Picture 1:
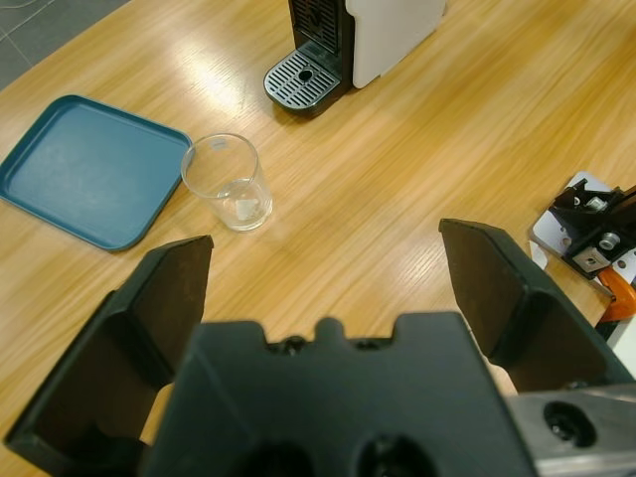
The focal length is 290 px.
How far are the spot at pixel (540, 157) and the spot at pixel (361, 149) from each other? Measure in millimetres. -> Just about 218 mm.
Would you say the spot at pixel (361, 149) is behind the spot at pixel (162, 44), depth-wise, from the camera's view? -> No.
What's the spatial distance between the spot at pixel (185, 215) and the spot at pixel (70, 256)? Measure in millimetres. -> roughly 140 mm
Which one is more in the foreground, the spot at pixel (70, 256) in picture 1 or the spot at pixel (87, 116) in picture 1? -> The spot at pixel (70, 256) in picture 1 is in front.
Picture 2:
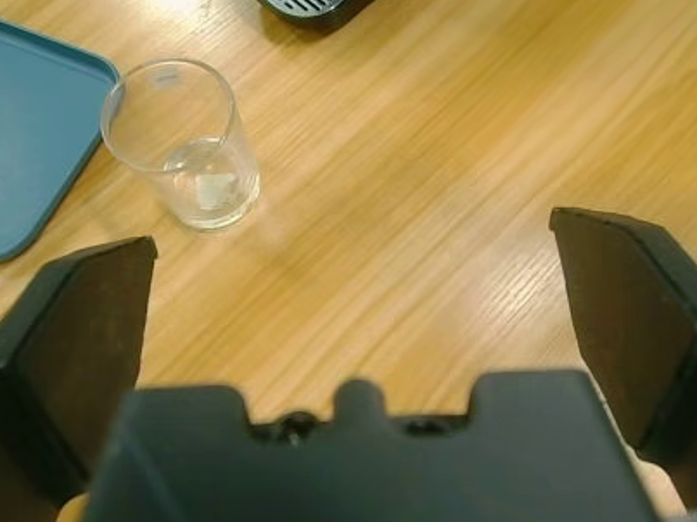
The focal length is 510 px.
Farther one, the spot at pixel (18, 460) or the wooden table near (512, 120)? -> The wooden table near (512, 120), I'd say.
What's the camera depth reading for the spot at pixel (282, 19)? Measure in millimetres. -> About 398 mm from the camera.
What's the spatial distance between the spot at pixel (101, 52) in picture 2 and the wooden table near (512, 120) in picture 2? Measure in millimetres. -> The distance is about 310 mm.
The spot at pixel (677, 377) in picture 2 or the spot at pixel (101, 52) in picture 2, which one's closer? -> The spot at pixel (677, 377) in picture 2, by the look of it.
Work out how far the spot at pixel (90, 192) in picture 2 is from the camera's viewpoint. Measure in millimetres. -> Its depth is about 356 mm.
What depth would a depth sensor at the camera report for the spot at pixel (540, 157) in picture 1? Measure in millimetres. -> 359 mm from the camera.
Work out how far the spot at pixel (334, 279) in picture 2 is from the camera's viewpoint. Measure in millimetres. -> Estimated at 330 mm.
